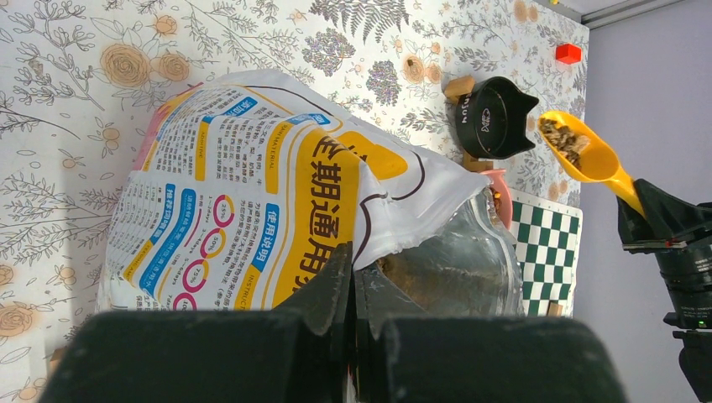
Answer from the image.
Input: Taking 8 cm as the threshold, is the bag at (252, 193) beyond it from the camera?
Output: Yes.
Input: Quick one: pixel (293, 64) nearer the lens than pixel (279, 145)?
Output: No.
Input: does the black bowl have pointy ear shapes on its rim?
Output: Yes, it does.
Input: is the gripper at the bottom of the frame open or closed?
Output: It's closed, with its fingers together.
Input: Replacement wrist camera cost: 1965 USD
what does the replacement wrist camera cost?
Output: The replacement wrist camera costs 1965 USD.
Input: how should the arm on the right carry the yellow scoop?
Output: Keep it level to avoid spilling.
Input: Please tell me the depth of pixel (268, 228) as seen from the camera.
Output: 18.0 cm.
